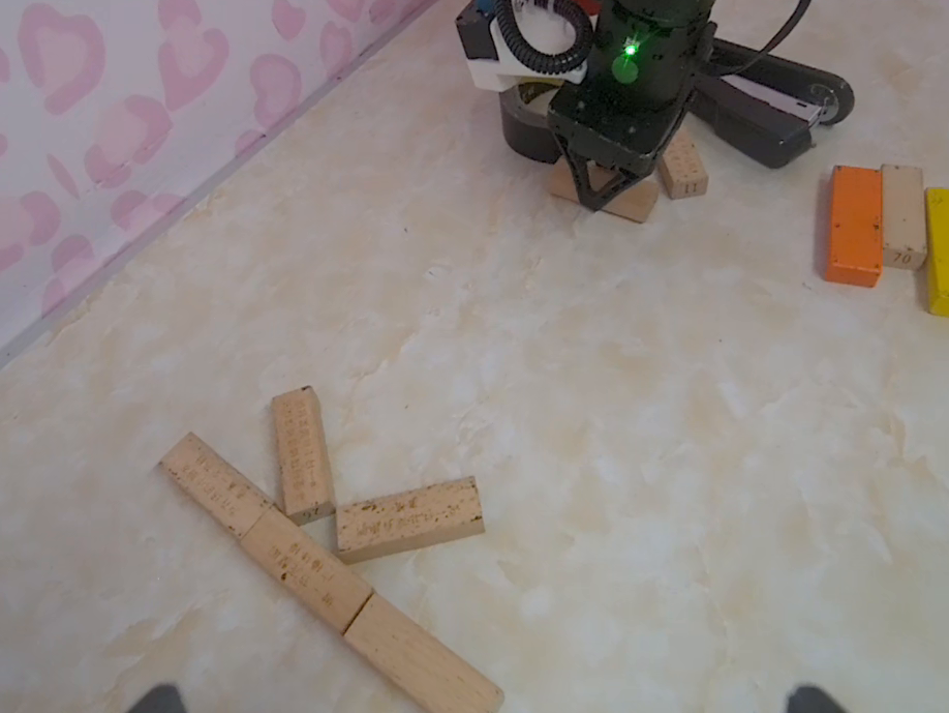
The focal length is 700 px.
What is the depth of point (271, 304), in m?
0.476
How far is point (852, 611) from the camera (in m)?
0.318
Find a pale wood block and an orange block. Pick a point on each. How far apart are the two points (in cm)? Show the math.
Pale wood block: pixel (438, 513), depth ≈ 35.7 cm
Orange block: pixel (859, 185), depth ≈ 45.1 cm
Gap across the image ≈ 32.0 cm
Depth gap = 45.1 − 35.7 = 9.4 cm
Distance = √(gap across the image² + depth gap²) = √(32.0² + 9.4²) = 33.4 cm
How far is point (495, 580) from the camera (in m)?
0.347
